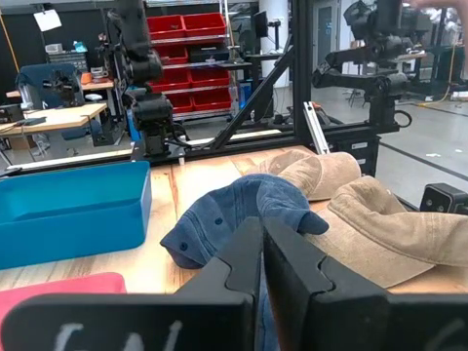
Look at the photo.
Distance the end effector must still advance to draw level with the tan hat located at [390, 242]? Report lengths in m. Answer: 0.196 m
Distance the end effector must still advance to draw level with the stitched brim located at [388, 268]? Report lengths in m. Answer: 0.181 m
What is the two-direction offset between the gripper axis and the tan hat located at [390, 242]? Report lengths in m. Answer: right 0.157 m / down 0.123 m
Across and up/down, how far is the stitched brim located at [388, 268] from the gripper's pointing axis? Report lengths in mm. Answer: right 152 mm / down 145 mm
